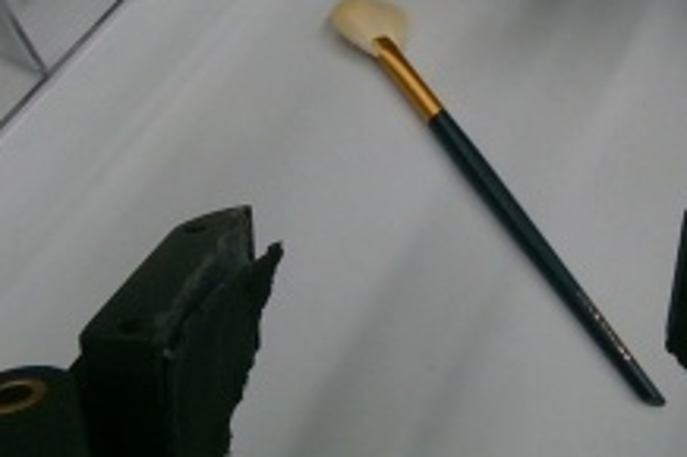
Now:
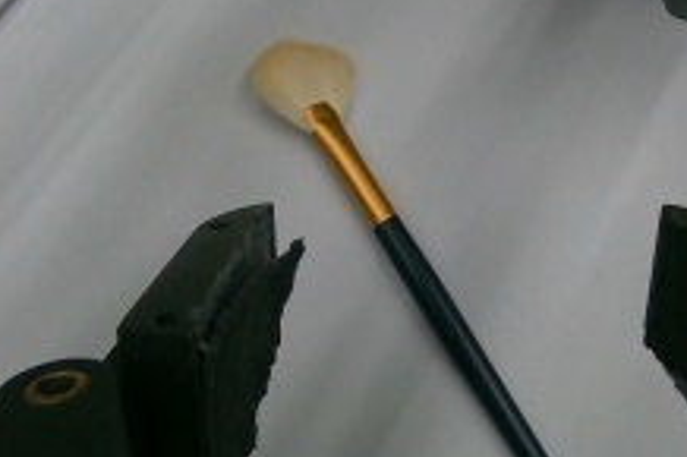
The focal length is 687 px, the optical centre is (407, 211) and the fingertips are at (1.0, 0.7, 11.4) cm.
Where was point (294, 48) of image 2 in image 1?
out of view
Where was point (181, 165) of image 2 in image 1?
[276, 82]
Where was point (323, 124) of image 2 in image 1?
[387, 50]
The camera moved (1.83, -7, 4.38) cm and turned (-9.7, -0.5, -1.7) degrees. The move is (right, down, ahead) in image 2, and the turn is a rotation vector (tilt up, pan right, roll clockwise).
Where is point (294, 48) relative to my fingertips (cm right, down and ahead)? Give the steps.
Match in image 1: out of view, so can't triangulate
Estimated depth ≈ 17.8 cm
Right of the camera = (x − centre x) × depth / focal length = (294 − 407) × 17.8 / 687 = -2.9 cm
Down from the camera = (y − centre y) × depth / focal length = (48 − 211) × 17.8 / 687 = -4.2 cm
Offset = (right, down, depth) − fingertips = (-2.9, -4.2, 17.8) − (1.0, 0.7, 11.4) = (-3.9, -4.9, 6.4) cm
Would the fingertips close on that exact spot? no
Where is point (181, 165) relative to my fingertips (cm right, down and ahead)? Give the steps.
Match in image 1: (276, 82)
Lens distortion: small
With the camera's turn undone = (276, 82) rotated by (9.7, 0.5, 1.7) degrees = (282, -47)
Disparity in y = -47 − 165 = -212 px
Pixels from centre = -47 − 211 = -258 px
Depth = (focal length × move down − pixels from centre × move ahead) / disparity = (687 × (-7) − (-258) × 4.38) / (-212) = (-4809 − (-1130.04)) / (-212) = -3678.96 / (-212) = 17.4 cm
Right of the camera = (x − centre x) × depth / focal length = (181 − 407) × 17.4 / 687 = -5.7 cm
Down from the camera = (y − centre y) × depth / focal length = (165 − 211) × 17.4 / 687 = -1.2 cm
Offset = (right, down, depth) − fingertips = (-5.7, -1.2, 17.4) − (1.0, 0.7, 11.4) = (-6.7, -1.9, 6.0) cm
Would the fingertips close on that exact spot? no
